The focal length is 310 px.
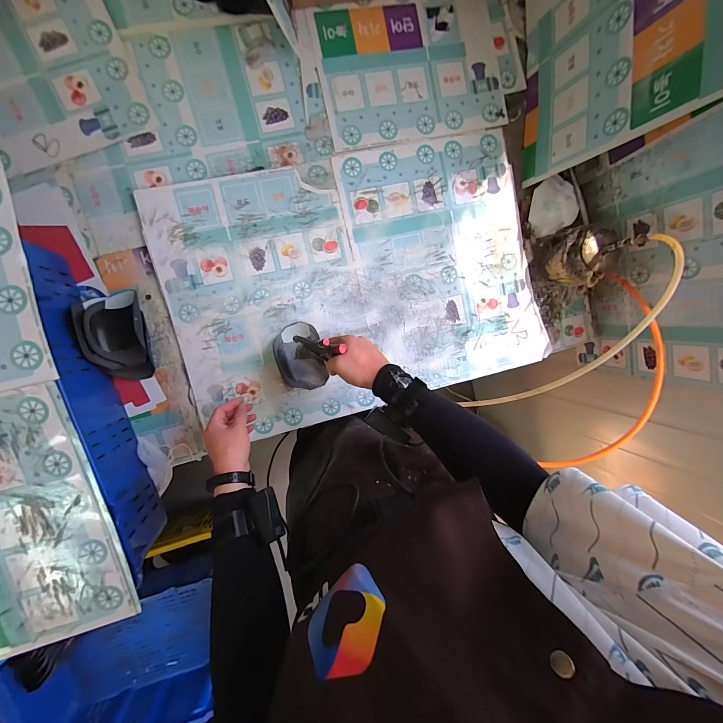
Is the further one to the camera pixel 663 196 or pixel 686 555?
pixel 663 196

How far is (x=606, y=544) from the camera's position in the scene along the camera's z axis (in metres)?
0.255

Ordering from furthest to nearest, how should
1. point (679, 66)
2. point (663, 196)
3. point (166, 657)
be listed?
point (166, 657) → point (663, 196) → point (679, 66)

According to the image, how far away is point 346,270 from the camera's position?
26.69 inches

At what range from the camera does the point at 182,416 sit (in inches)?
26.03

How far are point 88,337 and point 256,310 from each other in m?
0.294

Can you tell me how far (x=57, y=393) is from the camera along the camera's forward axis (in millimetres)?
455

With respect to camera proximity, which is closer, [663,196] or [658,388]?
[658,388]

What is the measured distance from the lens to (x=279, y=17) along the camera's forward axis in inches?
21.66

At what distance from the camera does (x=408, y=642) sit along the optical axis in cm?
22.4

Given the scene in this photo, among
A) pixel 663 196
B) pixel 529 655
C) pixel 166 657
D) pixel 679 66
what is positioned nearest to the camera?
pixel 529 655

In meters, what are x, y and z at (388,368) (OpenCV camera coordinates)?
(0.040, 0.011, 0.468)

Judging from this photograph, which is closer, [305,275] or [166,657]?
[305,275]

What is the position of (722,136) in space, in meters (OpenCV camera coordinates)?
(0.559, -0.348, 0.486)

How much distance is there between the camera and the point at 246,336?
0.662 meters

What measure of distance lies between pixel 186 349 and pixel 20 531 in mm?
362

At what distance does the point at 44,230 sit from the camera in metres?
0.592

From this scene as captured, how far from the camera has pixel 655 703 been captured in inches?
6.26

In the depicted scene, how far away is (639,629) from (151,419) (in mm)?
773

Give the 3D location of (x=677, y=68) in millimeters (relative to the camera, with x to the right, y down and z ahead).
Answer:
(482, -447, 480)

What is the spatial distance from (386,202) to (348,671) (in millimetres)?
727

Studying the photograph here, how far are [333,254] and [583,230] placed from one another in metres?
0.513

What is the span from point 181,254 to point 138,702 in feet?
4.775
